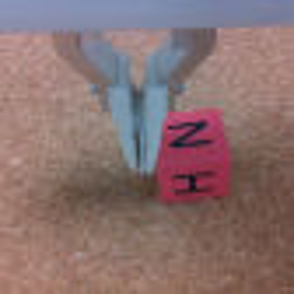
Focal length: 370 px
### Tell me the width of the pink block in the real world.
32 millimetres

